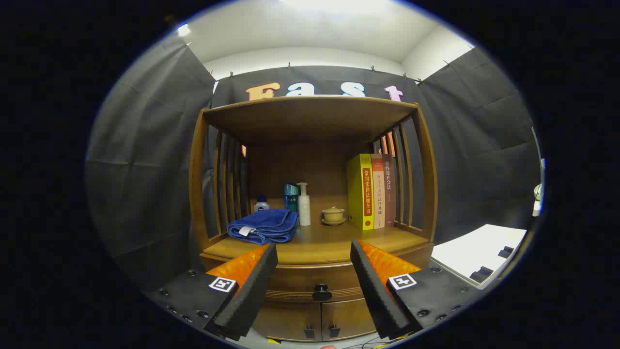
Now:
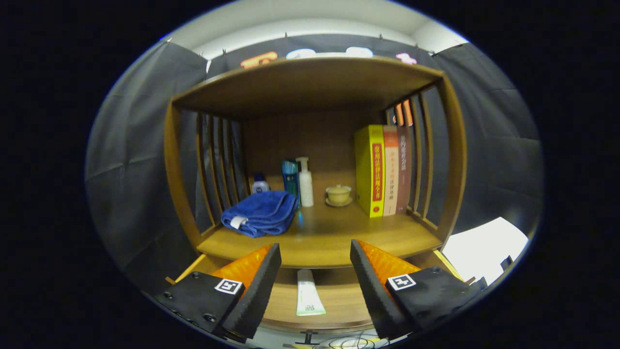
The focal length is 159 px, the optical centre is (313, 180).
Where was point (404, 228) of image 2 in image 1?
[394, 234]
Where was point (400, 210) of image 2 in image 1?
[388, 223]
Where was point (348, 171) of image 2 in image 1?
[342, 196]
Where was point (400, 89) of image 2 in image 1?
[385, 122]
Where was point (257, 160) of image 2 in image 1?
[261, 183]
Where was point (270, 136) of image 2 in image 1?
[273, 163]
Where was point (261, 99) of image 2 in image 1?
[274, 128]
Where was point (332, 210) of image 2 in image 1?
[328, 228]
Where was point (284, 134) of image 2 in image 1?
[286, 162]
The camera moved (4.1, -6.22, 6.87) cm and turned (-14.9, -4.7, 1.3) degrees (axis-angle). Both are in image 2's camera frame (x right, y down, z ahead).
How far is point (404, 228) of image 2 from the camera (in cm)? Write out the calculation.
Same point in image 1: (394, 234)
Lens distortion: too large to triangulate
Estimated depth ≈ 31.5 cm
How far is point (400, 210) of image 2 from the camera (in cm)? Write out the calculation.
Same point in image 1: (388, 223)
Lens distortion: too large to triangulate
Estimated depth ≈ 39.3 cm
